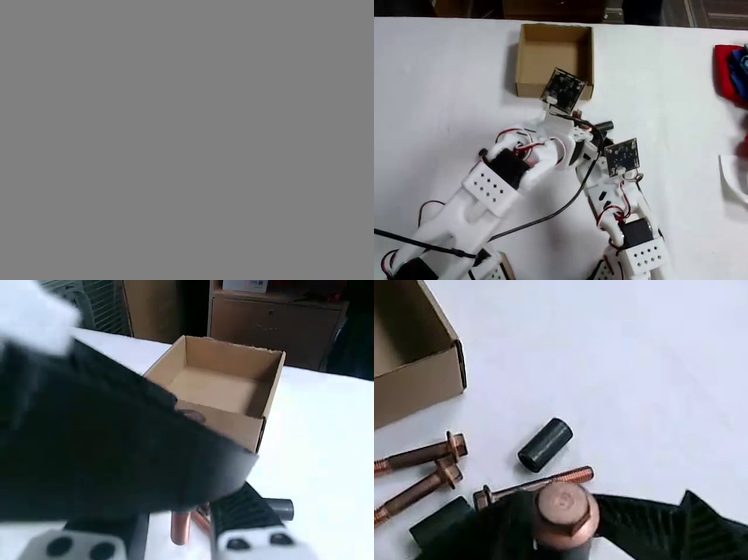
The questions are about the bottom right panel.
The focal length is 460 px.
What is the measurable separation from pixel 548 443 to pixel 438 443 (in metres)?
0.07

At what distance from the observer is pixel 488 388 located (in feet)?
1.02

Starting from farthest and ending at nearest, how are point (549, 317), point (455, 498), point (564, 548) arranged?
point (549, 317) > point (455, 498) > point (564, 548)

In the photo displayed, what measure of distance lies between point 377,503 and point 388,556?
0.03 m

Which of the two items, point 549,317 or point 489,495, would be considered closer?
point 489,495

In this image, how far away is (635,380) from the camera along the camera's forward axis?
0.33 meters

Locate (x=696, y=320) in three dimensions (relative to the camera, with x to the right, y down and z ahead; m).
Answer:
(0.107, -0.078, 0.363)

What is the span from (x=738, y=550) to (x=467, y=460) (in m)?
0.21

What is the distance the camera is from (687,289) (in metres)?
0.38

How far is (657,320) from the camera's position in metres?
0.36

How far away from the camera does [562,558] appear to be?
0.412 ft

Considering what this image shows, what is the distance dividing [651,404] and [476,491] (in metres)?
0.14

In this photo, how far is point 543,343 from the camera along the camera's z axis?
336 mm

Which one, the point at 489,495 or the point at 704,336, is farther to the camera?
the point at 704,336

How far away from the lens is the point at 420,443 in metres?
0.29

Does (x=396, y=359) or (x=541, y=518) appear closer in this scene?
(x=541, y=518)

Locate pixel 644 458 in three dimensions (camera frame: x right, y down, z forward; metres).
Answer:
(0.055, 0.025, 0.299)

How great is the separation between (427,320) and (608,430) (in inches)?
5.45

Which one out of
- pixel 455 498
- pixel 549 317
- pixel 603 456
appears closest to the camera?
pixel 455 498

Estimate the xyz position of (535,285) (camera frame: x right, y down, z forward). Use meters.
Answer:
(-0.020, -0.105, 0.362)

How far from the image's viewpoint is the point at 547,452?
276 mm

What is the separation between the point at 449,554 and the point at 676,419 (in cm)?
24.1

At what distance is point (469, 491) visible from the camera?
27.4cm
